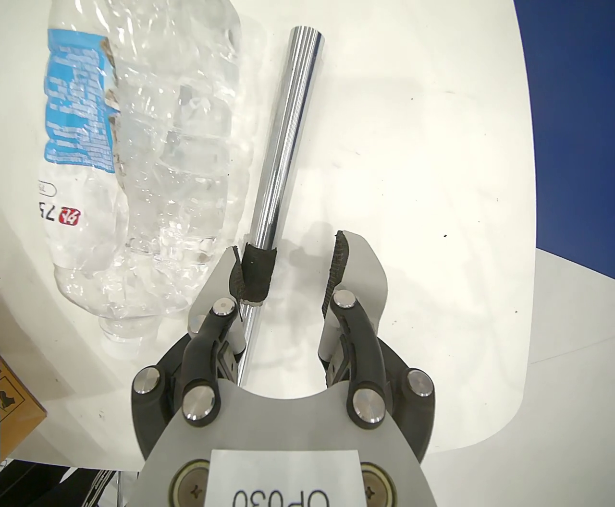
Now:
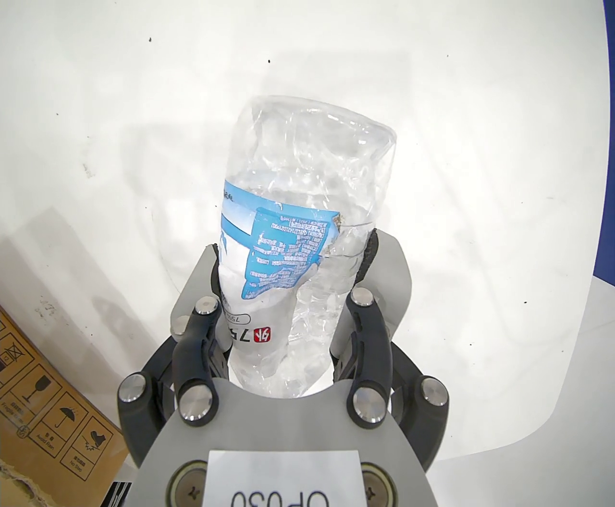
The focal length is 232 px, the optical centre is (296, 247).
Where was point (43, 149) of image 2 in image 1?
out of view
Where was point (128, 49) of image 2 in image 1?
out of view
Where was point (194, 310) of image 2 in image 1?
on the gripper
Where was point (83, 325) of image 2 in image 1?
out of view
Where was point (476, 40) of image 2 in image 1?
out of view
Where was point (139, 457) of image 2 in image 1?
on the gripper
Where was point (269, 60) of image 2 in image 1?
out of view
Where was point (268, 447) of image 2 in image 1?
on the gripper
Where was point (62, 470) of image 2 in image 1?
out of view
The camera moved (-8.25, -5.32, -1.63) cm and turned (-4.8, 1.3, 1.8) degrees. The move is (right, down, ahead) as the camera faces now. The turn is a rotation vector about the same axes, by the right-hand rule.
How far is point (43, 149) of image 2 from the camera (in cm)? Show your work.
Match in image 1: out of view, so can't triangulate
Estimated depth ≈ 13.2 cm
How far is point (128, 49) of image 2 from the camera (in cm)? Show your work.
Match in image 1: out of view, so can't triangulate
Estimated depth ≈ 11.0 cm
